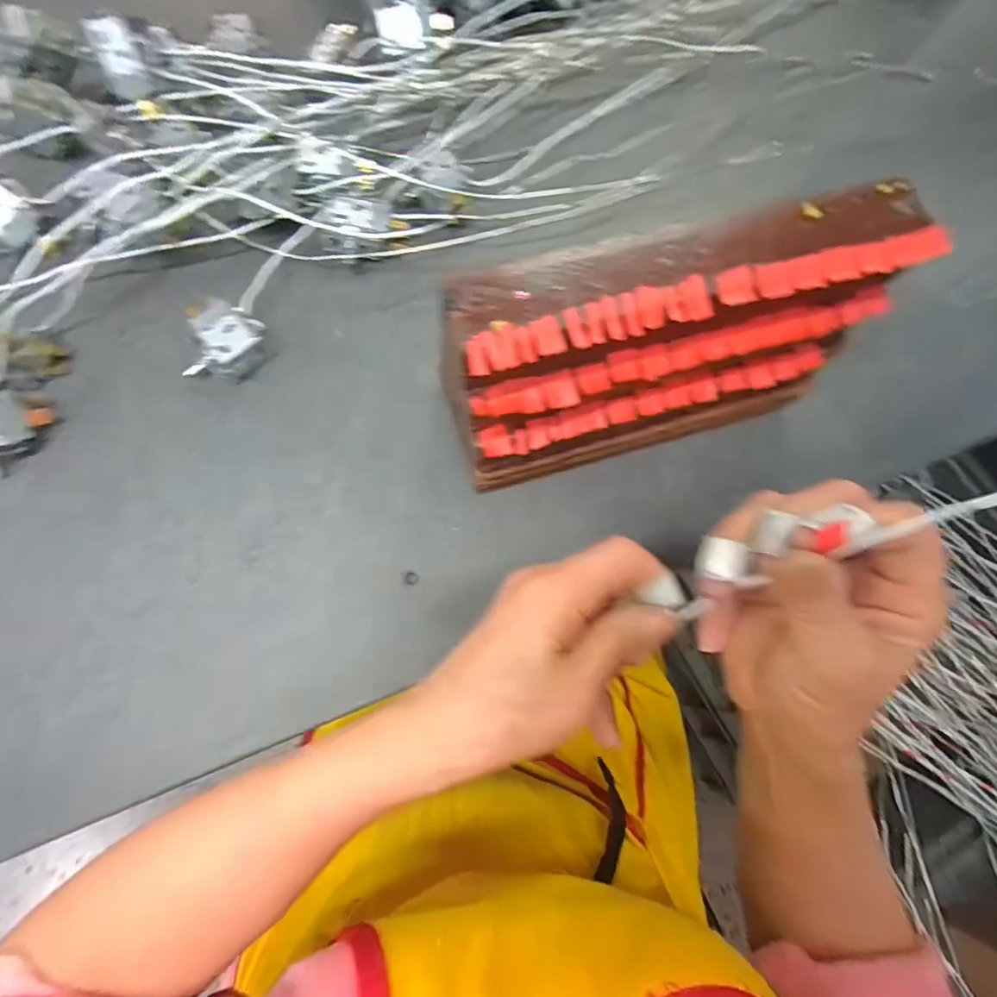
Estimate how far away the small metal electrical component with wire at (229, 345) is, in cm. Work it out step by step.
Opposite edges: (189, 329), (266, 329)
Real size ~ 5.4 cm
Apparent size = 266 - 189 = 77 px
Focal length ~ 510 px
Depth = focal length * real size / apparent size = 510 * 5.4 / 77 = 35.8 cm
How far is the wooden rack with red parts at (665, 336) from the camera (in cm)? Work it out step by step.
Opposite edges: (443, 387), (951, 249)
Real size ~ 30.3 cm
Apparent size = sqrt((951 - 443)**2 + (387 - 249)**2) = 526 px
Depth = focal length * real size / apparent size = 510 * 30.3 / 526 = 29.4 cm
